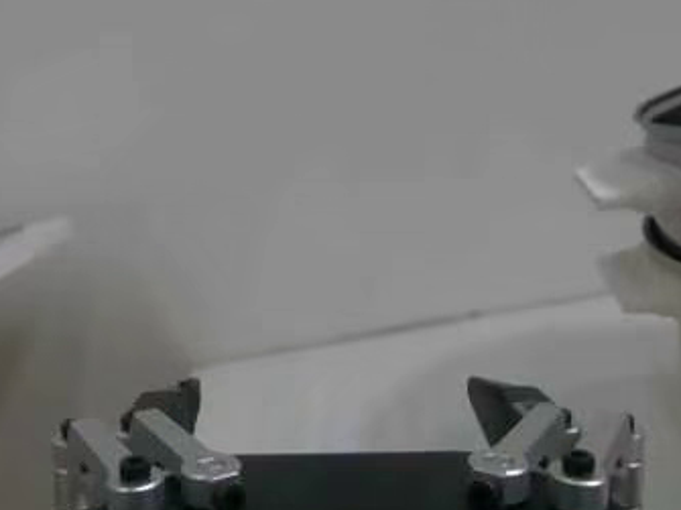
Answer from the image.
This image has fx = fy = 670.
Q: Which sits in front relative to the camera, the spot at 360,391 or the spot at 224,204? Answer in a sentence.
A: For the spot at 360,391 versus the spot at 224,204, closer to the camera is the spot at 360,391.
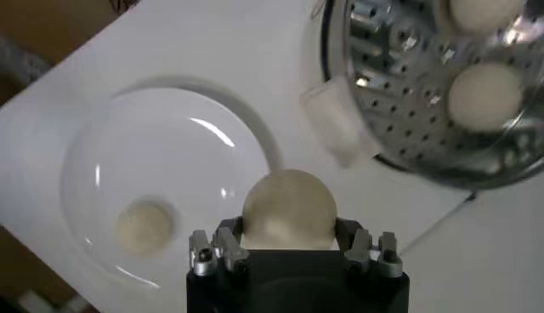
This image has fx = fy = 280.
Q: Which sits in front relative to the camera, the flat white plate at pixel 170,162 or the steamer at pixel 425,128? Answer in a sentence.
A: For the flat white plate at pixel 170,162 versus the steamer at pixel 425,128, closer to the camera is the steamer.
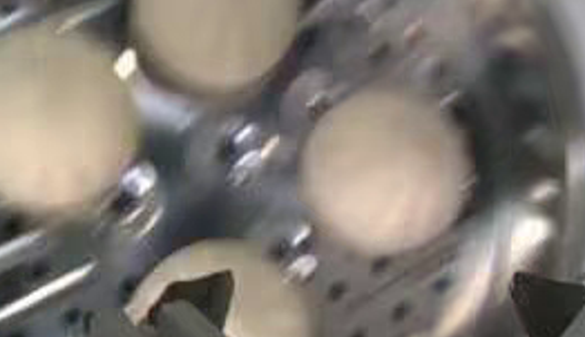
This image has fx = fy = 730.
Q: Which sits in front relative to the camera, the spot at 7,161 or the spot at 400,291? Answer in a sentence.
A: For the spot at 7,161 versus the spot at 400,291, closer to the camera is the spot at 7,161.
